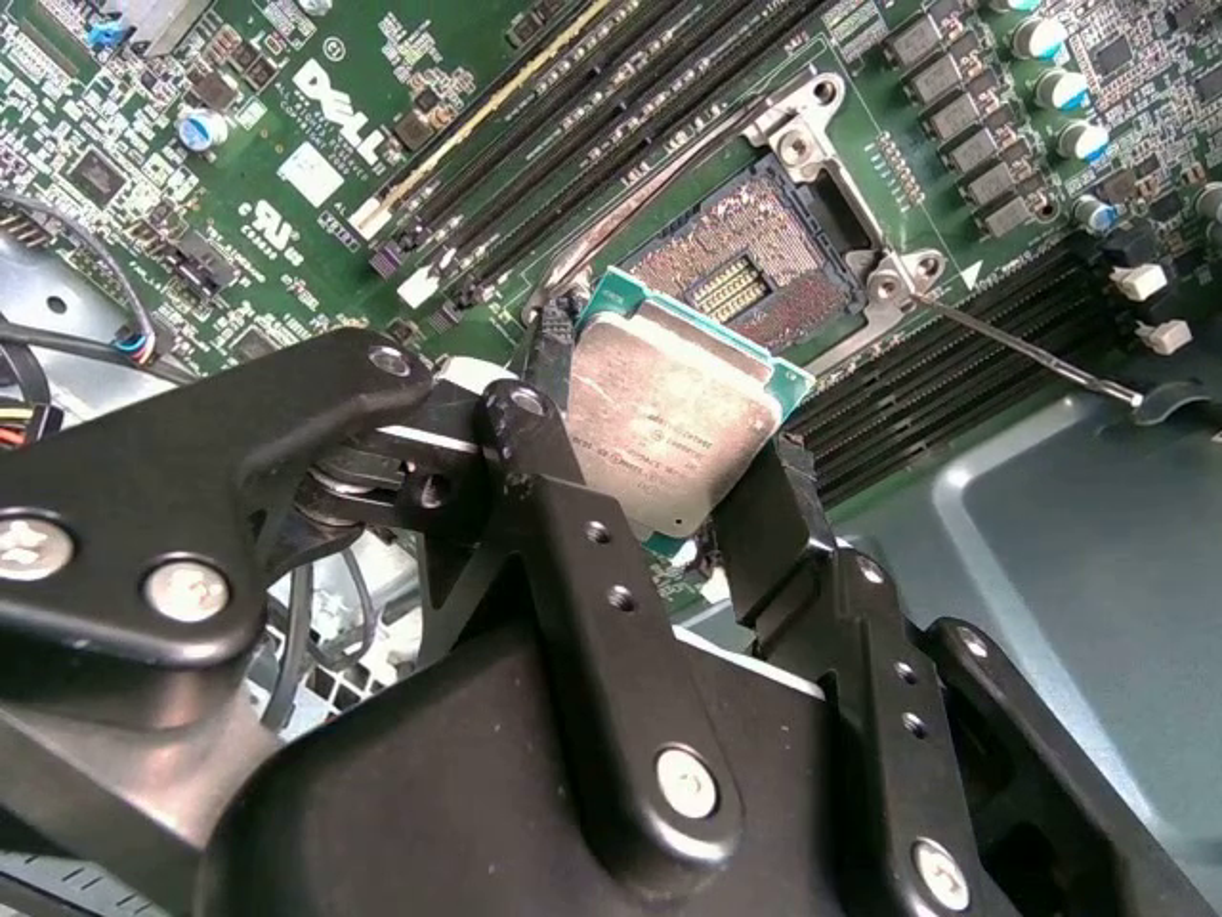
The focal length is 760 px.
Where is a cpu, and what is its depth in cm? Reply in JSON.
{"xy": [671, 419], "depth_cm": 14.3}
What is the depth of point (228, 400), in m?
0.084
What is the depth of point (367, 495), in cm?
10.9
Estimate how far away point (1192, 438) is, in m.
0.198
